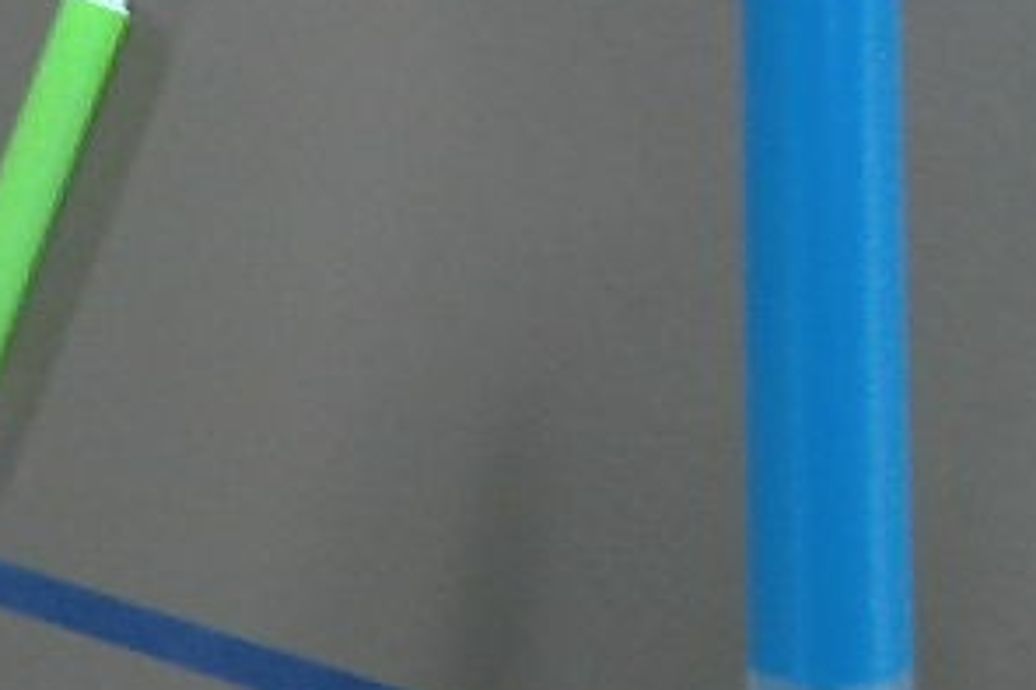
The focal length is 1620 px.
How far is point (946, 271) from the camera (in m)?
0.36
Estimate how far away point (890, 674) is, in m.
0.15
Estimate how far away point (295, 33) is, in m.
0.39
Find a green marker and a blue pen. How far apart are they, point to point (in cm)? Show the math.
Green marker: at (1, 260), depth ~ 37.6 cm
Blue pen: at (824, 316), depth ~ 14.6 cm
Gap across the image ~ 17.3 cm
Depth gap = 37.6 - 14.6 = 23.0 cm
Total distance = sqrt(gap across the image**2 + depth gap**2) = sqrt(17.3**2 + 23.0**2) = 28.8 cm
